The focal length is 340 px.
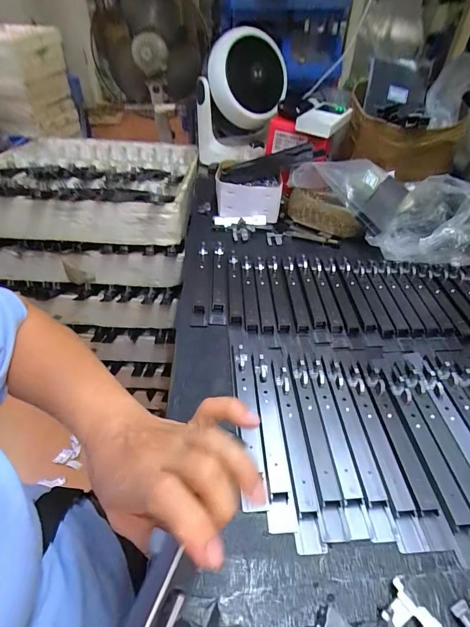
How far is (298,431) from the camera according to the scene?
0.344 m

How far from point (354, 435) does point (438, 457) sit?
8.2 centimetres

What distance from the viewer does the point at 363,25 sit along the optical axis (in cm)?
91.4

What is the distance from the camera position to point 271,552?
10.91 inches

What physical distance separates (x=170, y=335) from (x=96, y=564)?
0.588 metres

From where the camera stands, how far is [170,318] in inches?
31.97

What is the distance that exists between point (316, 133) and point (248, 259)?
31.7 centimetres

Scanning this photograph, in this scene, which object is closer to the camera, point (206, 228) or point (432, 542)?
point (432, 542)

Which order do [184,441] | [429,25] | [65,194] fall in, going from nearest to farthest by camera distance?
1. [184,441]
2. [65,194]
3. [429,25]

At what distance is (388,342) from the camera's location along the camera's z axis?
45.8 cm

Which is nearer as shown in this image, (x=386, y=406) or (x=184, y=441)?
(x=184, y=441)

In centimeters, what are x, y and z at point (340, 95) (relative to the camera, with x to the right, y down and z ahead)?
(31.4, -65.1, 101.2)

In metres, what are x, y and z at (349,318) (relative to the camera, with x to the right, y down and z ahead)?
(0.163, 0.007, 0.481)

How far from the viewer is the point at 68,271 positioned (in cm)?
76.2

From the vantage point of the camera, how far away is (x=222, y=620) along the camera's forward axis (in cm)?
24.3

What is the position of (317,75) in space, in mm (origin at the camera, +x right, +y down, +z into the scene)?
(230, -667, 951)

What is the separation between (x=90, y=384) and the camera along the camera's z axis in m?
0.275

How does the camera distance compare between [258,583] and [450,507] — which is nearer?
[258,583]

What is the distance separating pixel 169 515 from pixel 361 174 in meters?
0.619

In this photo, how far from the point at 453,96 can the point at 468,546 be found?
0.854 metres

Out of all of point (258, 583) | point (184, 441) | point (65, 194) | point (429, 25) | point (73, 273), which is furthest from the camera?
point (429, 25)

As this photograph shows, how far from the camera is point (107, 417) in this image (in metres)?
0.244

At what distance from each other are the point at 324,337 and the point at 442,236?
239mm
